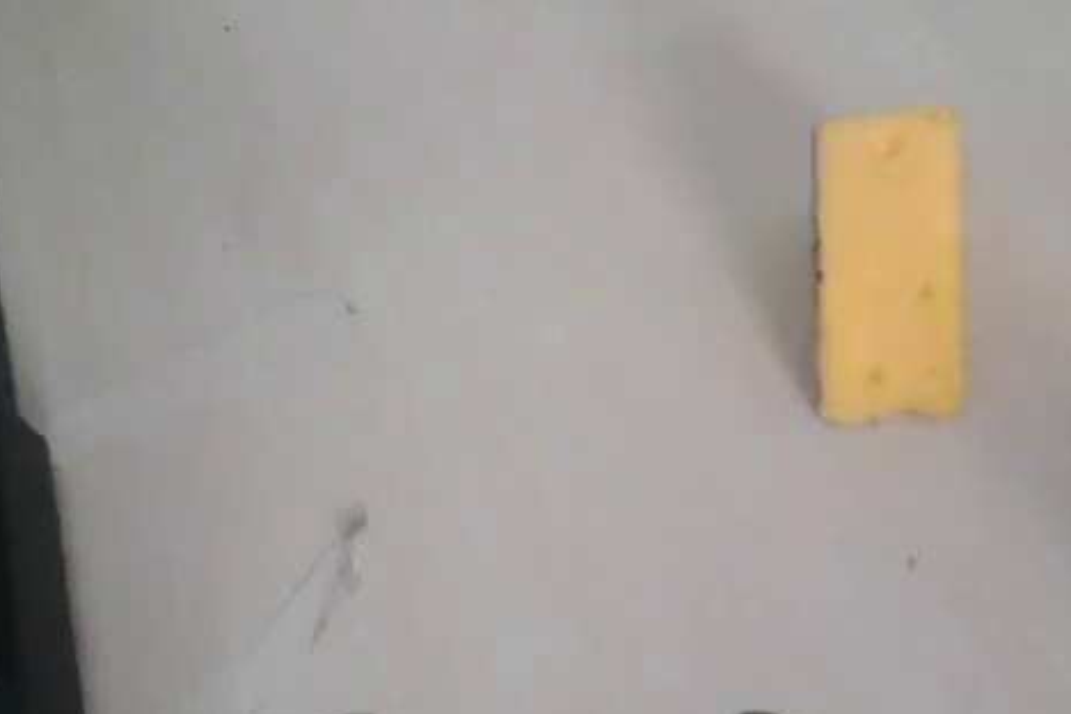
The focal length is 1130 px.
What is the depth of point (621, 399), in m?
0.31
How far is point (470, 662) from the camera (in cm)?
28.1
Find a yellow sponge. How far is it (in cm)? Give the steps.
Location: (889, 268)
Endpoints: (886, 111), (891, 418)
Size in pixels = √((891 − 886)² + (418 − 111)²) = 307 px
Real size ≈ 7.2 cm
Distance from the camera = focal length × real size / size in pixels = 1130 × 7.2 / 307 = 26.5 cm
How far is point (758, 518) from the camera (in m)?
0.28
